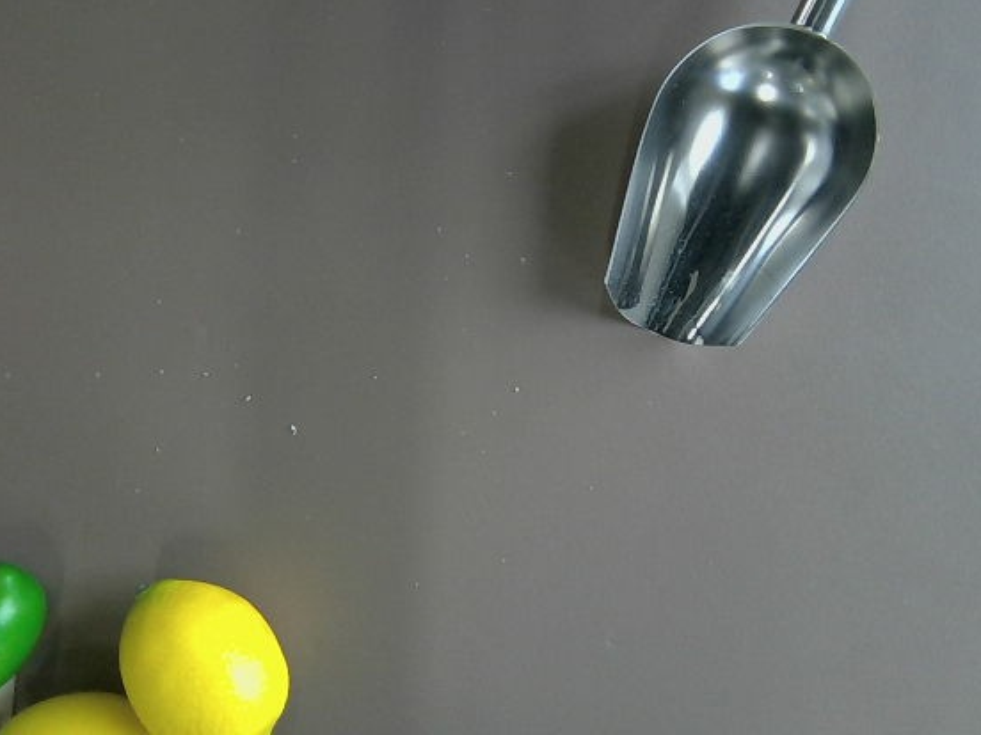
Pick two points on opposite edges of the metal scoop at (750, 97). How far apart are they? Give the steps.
Physical size ≈ 9.1 cm
Endpoints: (673, 72), (875, 139)
Apparent size = √((875 - 673)² + (139 - 72)²) = 213 px
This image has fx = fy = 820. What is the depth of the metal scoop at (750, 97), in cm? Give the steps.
Depth = focal length × physical size / apparent size = 820 × 9.1 / 213 = 35.0 cm
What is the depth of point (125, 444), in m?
0.414
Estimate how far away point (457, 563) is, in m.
0.413
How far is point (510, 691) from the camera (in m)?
0.416
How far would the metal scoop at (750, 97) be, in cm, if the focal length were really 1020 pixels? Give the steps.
Depth = focal length × physical size / apparent size = 1020 × 9.1 / 213 = 43.6 cm
